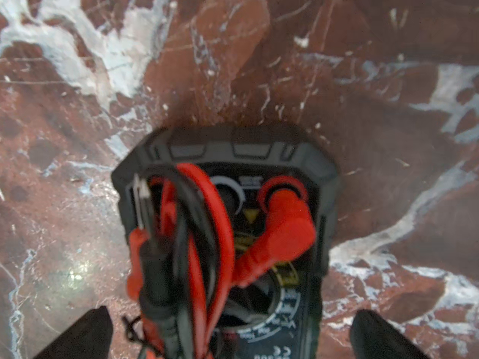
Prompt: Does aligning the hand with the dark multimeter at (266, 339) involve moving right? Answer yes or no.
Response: Yes

